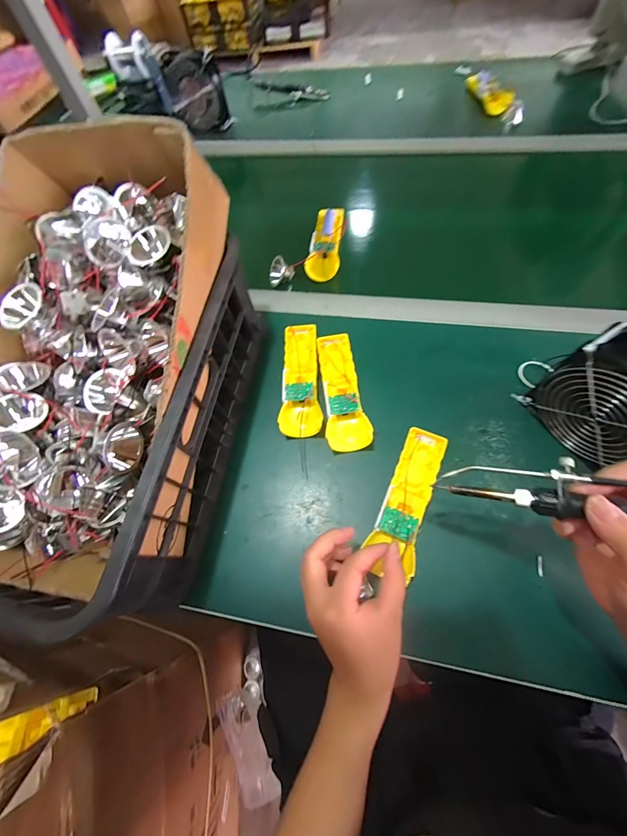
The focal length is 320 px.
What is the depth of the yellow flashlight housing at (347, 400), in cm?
40.0
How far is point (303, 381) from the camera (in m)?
0.405
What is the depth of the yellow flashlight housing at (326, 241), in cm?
52.6
